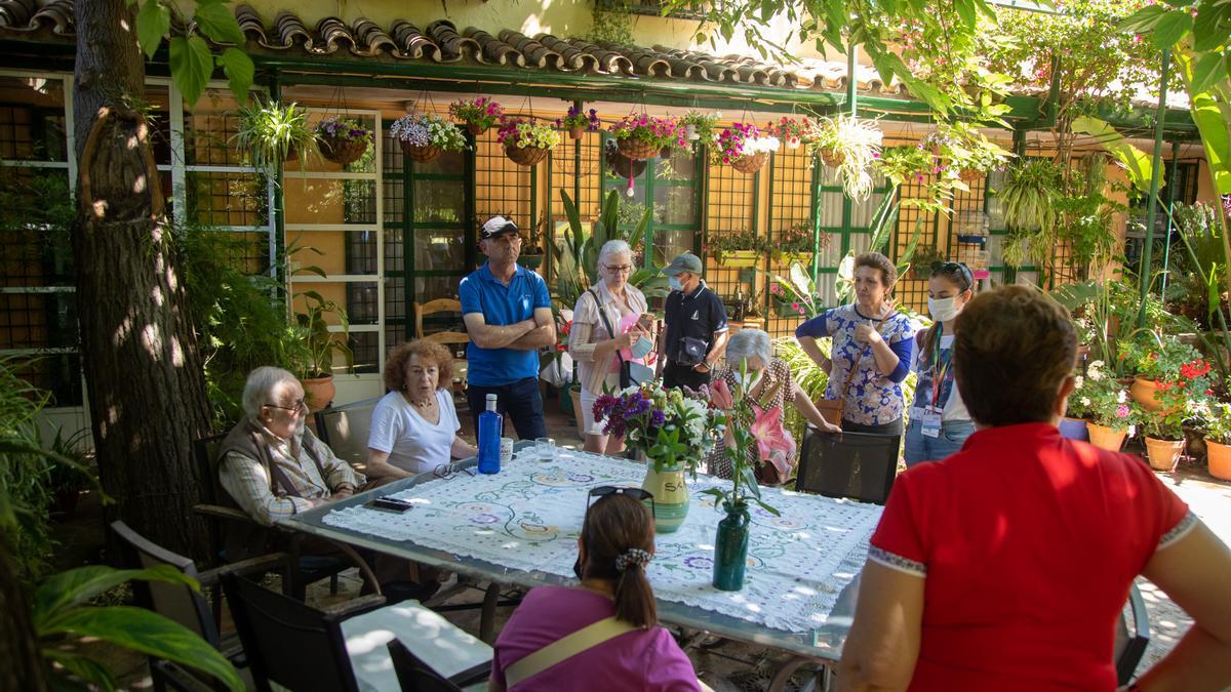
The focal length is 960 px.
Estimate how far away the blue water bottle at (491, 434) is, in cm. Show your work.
Edges: (490, 394), (489, 474)
Physical span ≈ 35.7 cm
Span in the image = √((490 - 489)² + (474 - 394)²) = 80 px
Distance from the camera = focal length · physical span / span in the image = 960 · 35.7 / 80 = 428.4 cm
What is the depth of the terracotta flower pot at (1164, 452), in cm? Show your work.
Edges: (1144, 442), (1185, 442)
Physical span ≈ 32.3 cm
Span in the image = 1185 - 1144 = 41 px
Distance from the camera = focal length · physical span / span in the image = 960 · 32.3 / 41 = 756.3 cm
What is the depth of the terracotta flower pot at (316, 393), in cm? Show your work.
Edges: (318, 377), (318, 410)
Physical span ≈ 25.9 cm
Span in the image = 410 - 377 = 33 px
Distance from the camera = focal length · physical span / span in the image = 960 · 25.9 / 33 = 753.5 cm
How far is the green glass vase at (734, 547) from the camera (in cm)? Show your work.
Edges: (737, 503), (729, 591)
Physical span ≈ 27.6 cm
Span in the image = √((737 - 729)² + (591 - 503)²) = 88 px
Distance from the camera = focal length · physical span / span in the image = 960 · 27.6 / 88 = 301.1 cm
